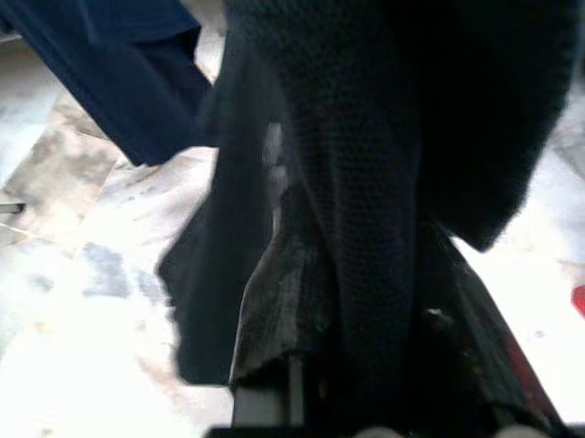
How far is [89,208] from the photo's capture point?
98.2cm

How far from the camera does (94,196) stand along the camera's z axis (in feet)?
3.28

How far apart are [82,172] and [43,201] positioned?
128mm

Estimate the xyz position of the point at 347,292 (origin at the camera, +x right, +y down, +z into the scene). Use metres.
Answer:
(0.008, 0.012, 0.055)

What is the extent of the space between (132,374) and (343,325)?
2.669ft

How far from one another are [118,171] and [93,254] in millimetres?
258

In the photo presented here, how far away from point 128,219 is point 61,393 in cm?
40.9

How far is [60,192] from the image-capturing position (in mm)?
1026

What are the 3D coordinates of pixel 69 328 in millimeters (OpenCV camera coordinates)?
(-499, 259, 803)

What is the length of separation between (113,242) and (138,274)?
12.5 centimetres

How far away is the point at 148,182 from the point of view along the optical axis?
99.6 centimetres

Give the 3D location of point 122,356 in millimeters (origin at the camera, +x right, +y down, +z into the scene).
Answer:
(-356, 300, 754)

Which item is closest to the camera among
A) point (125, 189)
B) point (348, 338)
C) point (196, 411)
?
point (348, 338)

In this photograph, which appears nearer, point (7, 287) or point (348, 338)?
point (348, 338)

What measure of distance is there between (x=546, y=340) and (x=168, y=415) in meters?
0.71

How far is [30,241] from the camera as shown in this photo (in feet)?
3.12

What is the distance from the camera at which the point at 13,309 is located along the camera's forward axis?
84.8 centimetres

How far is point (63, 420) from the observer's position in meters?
0.70

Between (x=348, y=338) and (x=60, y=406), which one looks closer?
(x=348, y=338)

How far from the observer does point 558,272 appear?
2.451ft

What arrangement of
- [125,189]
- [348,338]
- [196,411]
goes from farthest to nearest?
[125,189] → [196,411] → [348,338]

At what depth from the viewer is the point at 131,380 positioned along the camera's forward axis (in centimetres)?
72.5
